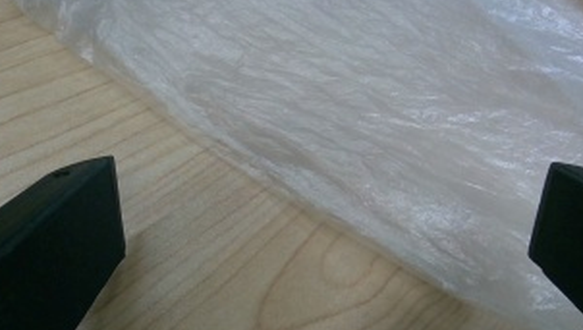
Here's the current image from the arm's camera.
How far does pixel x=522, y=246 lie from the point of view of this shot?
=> 11.4 centimeters
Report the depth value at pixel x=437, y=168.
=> 12.4 centimeters
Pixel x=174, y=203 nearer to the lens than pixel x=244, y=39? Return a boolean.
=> true
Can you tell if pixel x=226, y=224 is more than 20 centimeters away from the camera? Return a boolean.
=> false
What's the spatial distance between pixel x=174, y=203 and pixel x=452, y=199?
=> 7.7 centimeters
